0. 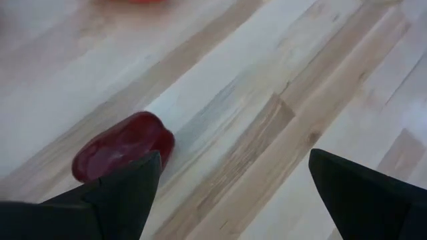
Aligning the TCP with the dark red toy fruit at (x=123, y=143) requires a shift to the left.
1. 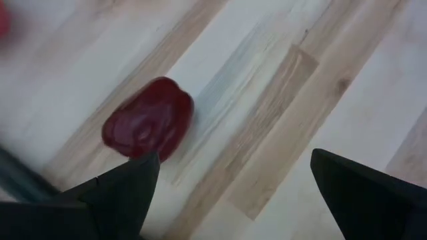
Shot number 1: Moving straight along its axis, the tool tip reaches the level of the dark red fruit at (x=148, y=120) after 7.5 cm.
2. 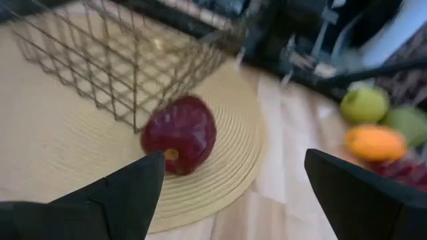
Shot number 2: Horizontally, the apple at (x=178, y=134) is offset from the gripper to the left.
